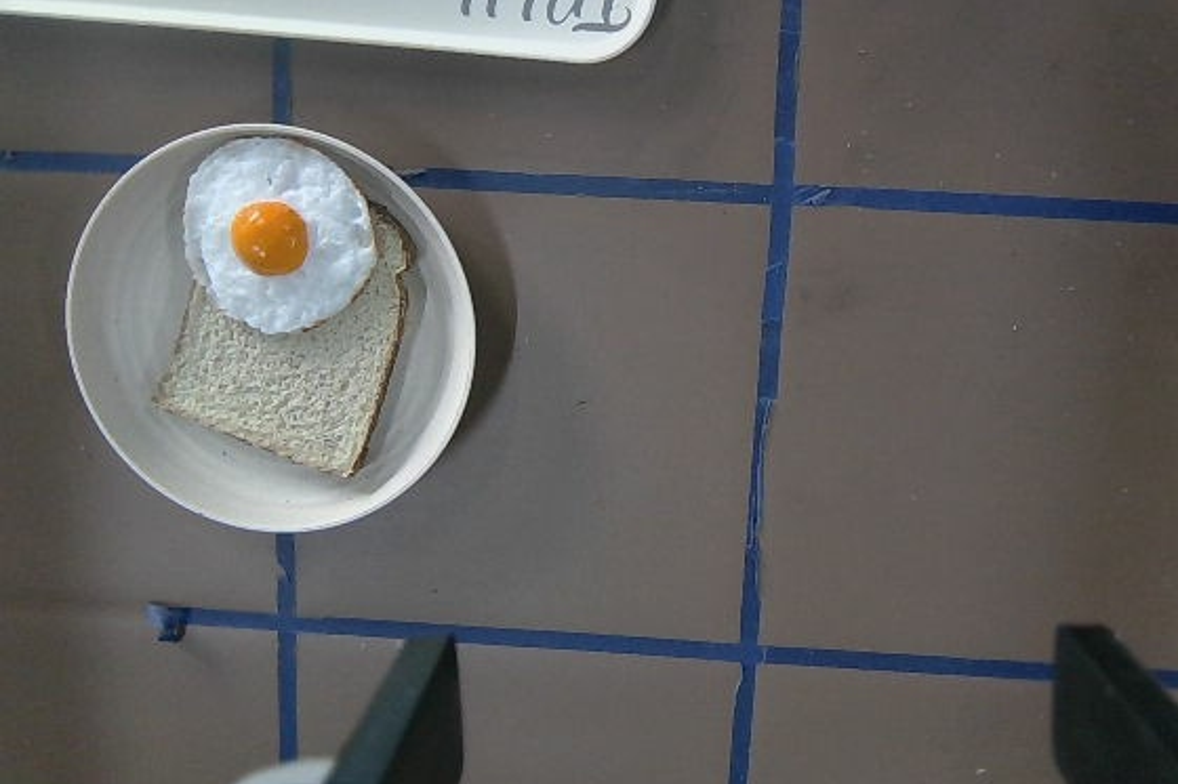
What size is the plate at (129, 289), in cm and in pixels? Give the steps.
Physical span ≈ 19.6 cm
Edge pixels: (68, 327), (474, 327)
Apparent span = 474 − 68 = 406 px
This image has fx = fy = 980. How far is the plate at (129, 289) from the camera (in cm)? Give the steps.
Depth = focal length × physical span / apparent span = 980 × 19.6 / 406 = 47.3 cm
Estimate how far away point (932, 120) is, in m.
0.465
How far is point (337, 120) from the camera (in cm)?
47.6
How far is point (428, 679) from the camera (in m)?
0.130
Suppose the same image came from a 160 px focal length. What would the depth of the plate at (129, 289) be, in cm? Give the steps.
Depth = focal length × physical span / apparent span = 160 × 19.6 / 406 = 7.7 cm
